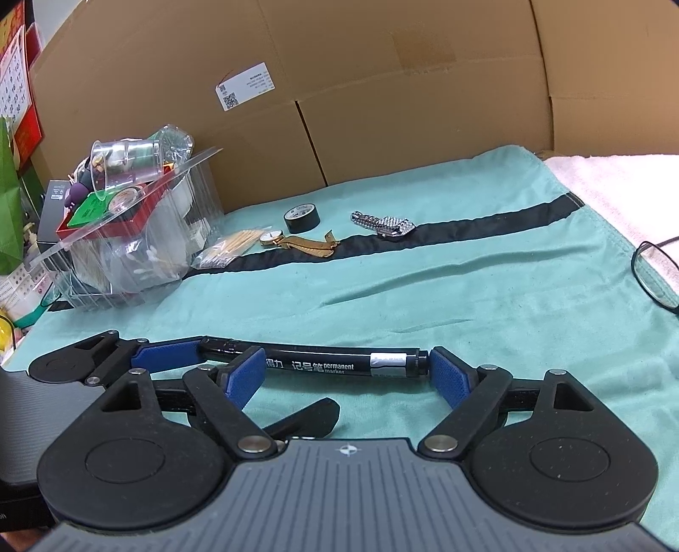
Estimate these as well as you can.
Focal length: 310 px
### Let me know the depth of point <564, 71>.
about 283 millimeters

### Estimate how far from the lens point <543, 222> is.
about 239 millimeters

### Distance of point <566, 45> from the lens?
about 258 millimeters

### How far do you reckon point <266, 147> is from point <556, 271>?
about 377 millimeters

